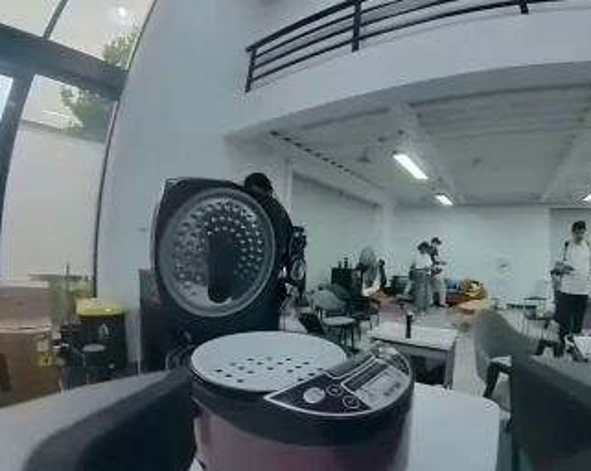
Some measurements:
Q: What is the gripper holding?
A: The gripper doesn't appear to be holding anything.
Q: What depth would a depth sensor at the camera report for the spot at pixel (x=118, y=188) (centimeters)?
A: Approx. 250 centimeters.
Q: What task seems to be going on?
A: Using a rice cooker
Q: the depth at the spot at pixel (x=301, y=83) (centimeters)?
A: Approx. 248 centimeters.
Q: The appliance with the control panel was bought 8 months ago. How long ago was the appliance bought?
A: It was bought 8 months ago.
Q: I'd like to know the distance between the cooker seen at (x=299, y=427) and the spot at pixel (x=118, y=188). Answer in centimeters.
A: Approx. 289 centimeters.
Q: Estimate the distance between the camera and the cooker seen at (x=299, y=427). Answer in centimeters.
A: Approx. 23 centimeters.
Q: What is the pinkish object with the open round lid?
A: It is a rice cooker.
